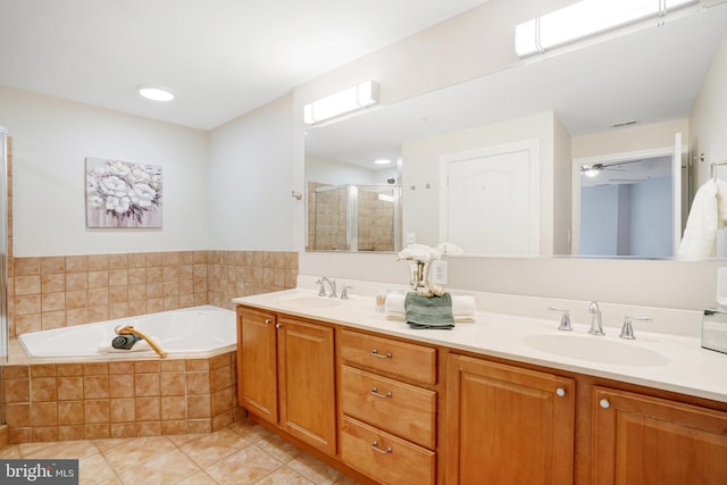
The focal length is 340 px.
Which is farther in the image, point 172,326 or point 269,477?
point 172,326

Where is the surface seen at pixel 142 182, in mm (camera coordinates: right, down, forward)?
(-2031, -553, 3160)

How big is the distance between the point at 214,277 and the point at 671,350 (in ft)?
11.5

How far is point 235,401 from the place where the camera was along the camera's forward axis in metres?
2.34

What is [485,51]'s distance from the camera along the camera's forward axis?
1.72 metres

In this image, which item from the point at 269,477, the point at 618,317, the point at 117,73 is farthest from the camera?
the point at 117,73

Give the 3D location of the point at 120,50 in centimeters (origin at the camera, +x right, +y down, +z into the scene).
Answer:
(-147, -116, 208)

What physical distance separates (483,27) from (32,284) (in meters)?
3.52

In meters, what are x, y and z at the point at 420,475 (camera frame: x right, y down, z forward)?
(0.23, 0.92, 1.36)

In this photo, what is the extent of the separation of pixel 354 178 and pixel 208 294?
2268mm

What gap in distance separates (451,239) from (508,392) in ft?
2.83

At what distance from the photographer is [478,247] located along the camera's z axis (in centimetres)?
176

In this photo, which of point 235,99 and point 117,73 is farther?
point 235,99

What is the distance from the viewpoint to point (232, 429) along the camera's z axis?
223 cm

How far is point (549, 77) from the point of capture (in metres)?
1.56

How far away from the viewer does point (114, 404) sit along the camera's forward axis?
2.13 m

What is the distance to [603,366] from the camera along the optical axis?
1.01 meters

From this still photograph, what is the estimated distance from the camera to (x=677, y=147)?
1.32 m

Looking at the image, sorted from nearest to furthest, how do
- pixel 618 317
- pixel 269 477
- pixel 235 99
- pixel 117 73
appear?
pixel 618 317, pixel 269 477, pixel 117 73, pixel 235 99

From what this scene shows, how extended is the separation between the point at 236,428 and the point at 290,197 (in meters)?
1.69

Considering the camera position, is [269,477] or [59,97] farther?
[59,97]

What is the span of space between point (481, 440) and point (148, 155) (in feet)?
11.4

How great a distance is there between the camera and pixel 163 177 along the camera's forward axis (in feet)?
10.8
